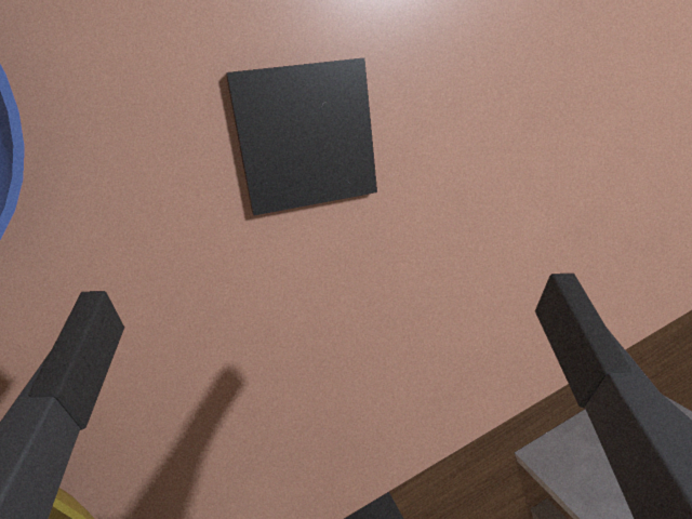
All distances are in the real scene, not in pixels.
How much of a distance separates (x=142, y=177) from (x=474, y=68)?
15.5cm

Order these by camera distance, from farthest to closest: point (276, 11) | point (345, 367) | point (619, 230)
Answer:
point (619, 230) → point (345, 367) → point (276, 11)

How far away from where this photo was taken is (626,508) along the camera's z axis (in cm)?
120.0

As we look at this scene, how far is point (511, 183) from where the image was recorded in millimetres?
238

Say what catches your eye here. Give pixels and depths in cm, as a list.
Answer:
- tile [304, 133]: 19.1 cm

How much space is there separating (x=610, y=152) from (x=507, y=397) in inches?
5.99

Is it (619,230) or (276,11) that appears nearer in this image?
(276,11)

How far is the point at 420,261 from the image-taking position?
23.3 centimetres

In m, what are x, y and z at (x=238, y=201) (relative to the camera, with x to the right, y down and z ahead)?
(-0.046, -0.025, 0.196)

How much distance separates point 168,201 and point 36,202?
4.7 centimetres

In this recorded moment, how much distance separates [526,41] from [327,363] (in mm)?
183

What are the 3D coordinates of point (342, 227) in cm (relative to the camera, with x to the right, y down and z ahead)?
(-0.2, -1.5, 21.5)

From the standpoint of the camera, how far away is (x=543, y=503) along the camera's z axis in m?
1.562

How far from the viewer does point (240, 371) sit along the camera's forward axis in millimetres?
218

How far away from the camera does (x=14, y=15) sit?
15.4 centimetres

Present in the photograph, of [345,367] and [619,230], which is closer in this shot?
[345,367]

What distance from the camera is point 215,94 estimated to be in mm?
181

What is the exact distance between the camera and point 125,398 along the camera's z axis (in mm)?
204
